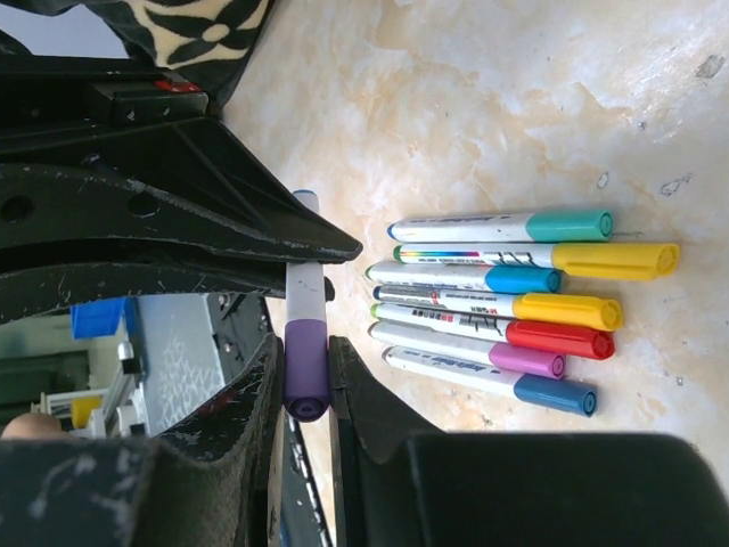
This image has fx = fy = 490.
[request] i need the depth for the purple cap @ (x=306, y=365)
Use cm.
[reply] ~13.5 cm
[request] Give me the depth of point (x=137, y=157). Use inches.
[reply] ~6.0 in
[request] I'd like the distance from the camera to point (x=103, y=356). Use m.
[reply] ~5.175 m
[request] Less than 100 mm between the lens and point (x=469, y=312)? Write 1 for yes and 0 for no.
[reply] 0
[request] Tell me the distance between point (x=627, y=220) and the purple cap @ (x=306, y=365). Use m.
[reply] ~0.134 m
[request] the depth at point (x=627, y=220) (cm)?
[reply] ~19.1 cm
